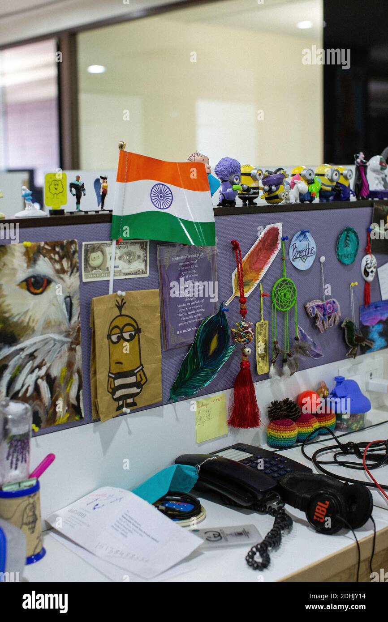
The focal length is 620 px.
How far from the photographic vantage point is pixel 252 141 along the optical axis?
3.32 metres

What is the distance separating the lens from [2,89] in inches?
188

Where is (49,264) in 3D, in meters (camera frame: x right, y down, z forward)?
(-0.20, -0.06, 0.86)

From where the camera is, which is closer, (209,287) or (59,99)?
(209,287)

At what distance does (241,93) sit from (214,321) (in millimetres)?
2562

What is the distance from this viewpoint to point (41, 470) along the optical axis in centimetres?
82

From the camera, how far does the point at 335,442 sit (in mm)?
1199

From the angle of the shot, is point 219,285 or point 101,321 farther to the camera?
point 219,285

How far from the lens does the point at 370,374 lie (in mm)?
1419

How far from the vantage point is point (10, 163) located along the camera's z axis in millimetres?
4793

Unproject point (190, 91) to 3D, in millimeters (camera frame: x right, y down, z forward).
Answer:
(-19, -1235, 3473)

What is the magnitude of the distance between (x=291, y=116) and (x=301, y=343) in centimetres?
227

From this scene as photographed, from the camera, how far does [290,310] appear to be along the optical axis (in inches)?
48.5

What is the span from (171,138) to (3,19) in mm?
1779

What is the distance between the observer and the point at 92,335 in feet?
3.00

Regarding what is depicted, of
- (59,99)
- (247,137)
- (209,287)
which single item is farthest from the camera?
(59,99)

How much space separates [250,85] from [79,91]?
1.22 meters

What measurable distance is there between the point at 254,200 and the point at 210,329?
0.93ft

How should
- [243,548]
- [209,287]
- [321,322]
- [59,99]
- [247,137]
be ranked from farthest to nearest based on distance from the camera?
[59,99] → [247,137] → [321,322] → [209,287] → [243,548]

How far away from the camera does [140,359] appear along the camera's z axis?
980 mm

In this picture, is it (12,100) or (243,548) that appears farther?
(12,100)

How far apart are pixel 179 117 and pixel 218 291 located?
8.80 ft

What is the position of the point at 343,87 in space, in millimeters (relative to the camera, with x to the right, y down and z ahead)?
(578, -862, 2391)
